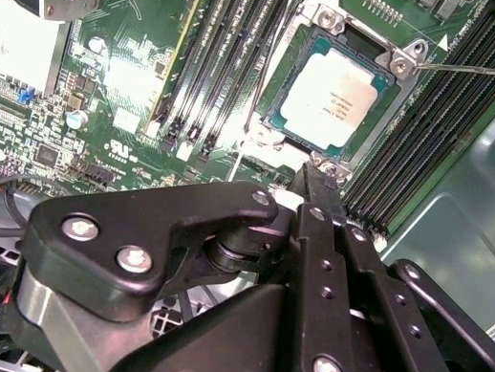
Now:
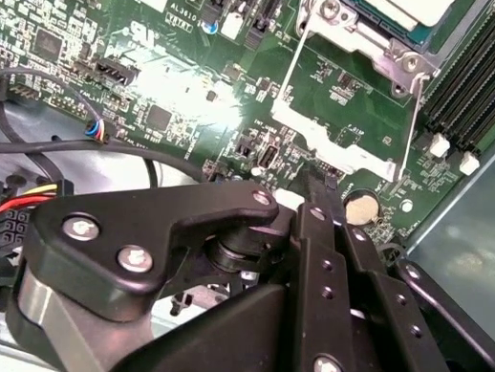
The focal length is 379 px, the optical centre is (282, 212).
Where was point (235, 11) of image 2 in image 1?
[187, 140]
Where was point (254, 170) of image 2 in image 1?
hidden
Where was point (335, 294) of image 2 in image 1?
on the gripper
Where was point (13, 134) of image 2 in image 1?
[21, 218]
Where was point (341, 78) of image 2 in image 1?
[276, 179]
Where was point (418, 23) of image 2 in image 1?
[329, 145]
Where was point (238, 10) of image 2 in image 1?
[190, 138]
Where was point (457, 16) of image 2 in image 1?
[362, 136]
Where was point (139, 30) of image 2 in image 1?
[116, 145]
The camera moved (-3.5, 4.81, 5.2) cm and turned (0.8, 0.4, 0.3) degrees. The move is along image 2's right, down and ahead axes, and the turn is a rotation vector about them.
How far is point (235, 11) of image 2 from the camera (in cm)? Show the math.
Match in image 1: (187, 140)
Lens distortion: small
Without the rotation = (187, 140) rotated by (-0.8, -0.4, -0.3) degrees = (184, 146)
Shift in y = 146 − 11 = 135 px
Pixels from centre = 146 − 212 = -66 px
Depth = (focal length × move down − pixels from centre × move ahead) / shift = (379 × 4.81 − (-66) × 5.2) / 135 = (1822.99 − (-343.2)) / 135 = 2166.19 / 135 = 16.0 cm
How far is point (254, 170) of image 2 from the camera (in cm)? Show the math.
Match in image 1: hidden, so can't triangulate
Depth ≈ 20.1 cm
